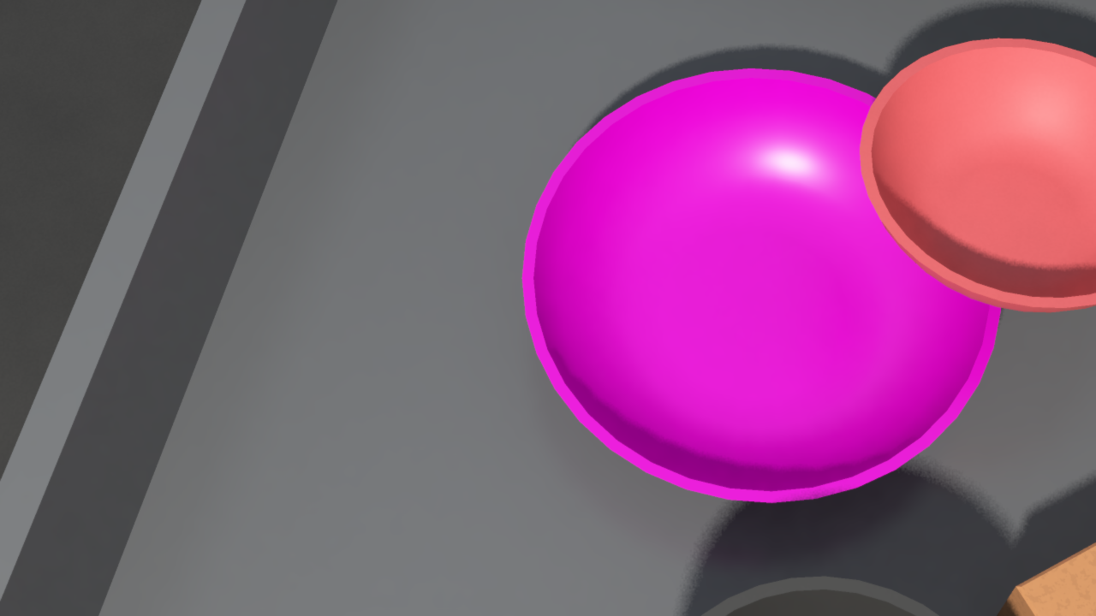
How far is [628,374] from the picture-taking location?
0.55 metres

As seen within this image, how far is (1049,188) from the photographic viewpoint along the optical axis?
544 millimetres

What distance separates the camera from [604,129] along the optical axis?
1.834ft

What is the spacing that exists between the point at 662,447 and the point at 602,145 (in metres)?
0.09

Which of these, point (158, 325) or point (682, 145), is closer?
point (158, 325)

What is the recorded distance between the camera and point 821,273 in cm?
56.7

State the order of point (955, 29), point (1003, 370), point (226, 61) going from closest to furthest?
1. point (226, 61)
2. point (1003, 370)
3. point (955, 29)

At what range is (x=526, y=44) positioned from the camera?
0.60 meters

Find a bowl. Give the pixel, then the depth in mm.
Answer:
(991,171), 547 mm

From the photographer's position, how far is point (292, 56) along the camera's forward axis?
580 millimetres

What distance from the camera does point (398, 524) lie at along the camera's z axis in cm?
54.5

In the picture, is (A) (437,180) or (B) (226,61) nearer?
(B) (226,61)

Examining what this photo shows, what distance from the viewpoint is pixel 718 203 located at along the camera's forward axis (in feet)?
1.89

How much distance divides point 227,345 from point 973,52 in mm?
215

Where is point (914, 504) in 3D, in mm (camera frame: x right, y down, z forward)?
(97, 52, 544)

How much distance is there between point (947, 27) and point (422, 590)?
225mm

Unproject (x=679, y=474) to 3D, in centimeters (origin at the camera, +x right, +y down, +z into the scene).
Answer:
(3.3, 4.2, 51.9)

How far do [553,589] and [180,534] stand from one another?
10.0 cm
